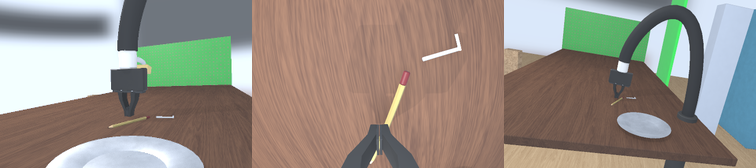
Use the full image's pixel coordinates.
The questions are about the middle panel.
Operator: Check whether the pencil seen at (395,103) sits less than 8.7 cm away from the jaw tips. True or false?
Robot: True.
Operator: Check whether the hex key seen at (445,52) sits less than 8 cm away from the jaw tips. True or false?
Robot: False.
